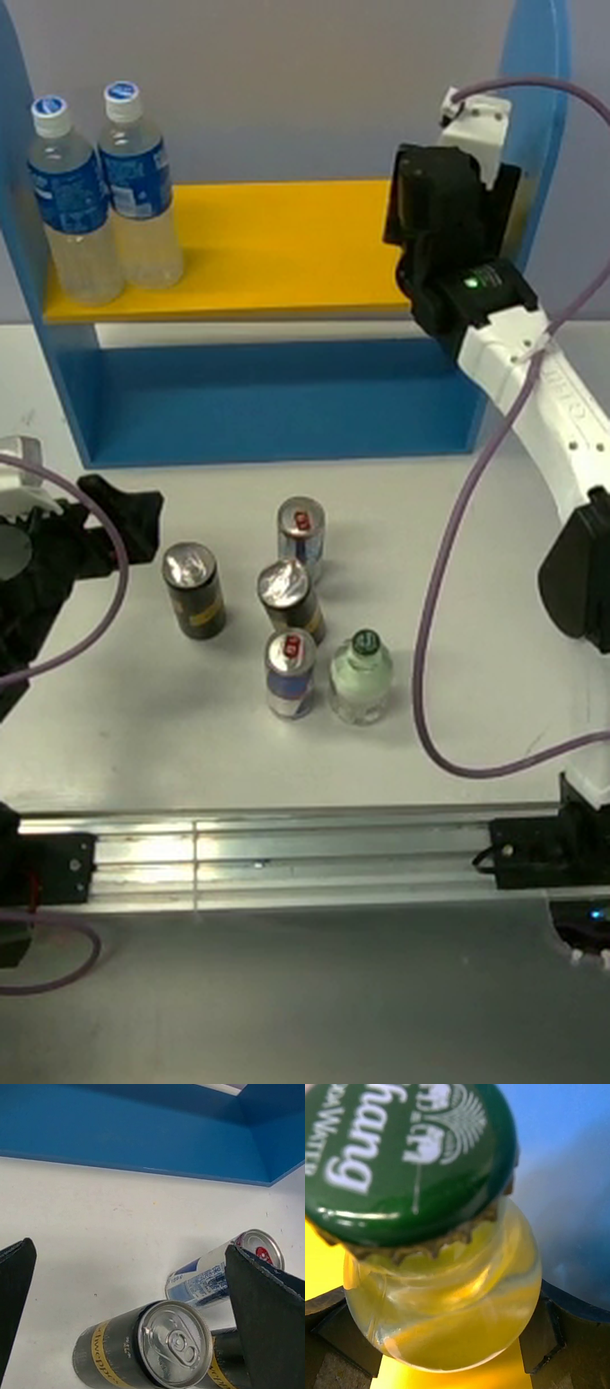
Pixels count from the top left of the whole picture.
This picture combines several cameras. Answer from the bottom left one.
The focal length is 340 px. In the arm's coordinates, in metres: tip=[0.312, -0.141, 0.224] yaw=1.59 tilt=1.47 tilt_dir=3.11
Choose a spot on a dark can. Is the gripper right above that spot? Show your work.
Dark can: at (143, 1349)
Where the gripper would land: (27, 1338)
Offset right in the image ≈ 0.044 m
Offset up in the image ≈ -0.027 m
Image right, in the arm's axes = (cos(yaw), sin(yaw)) = (cos(1.59), sin(1.59)) = (-0.019, 1.000)
Image up, in the arm's axes = (-sin(yaw), cos(yaw)) = (-1.000, -0.019)
Move = offset right · image right + offset up · image up = 0.044 · (-0.019, 1.000) + (-0.027) · (-1.000, -0.019) = (0.026, 0.045) m
New position = tip + move = (0.312, -0.141) + (0.026, 0.045) = (0.338, -0.096) m
Distance to move = √(0.026² + 0.045²) = 0.052 m
Lined up (within 0.02 m)? 0.052 ≥ 0.02, so no
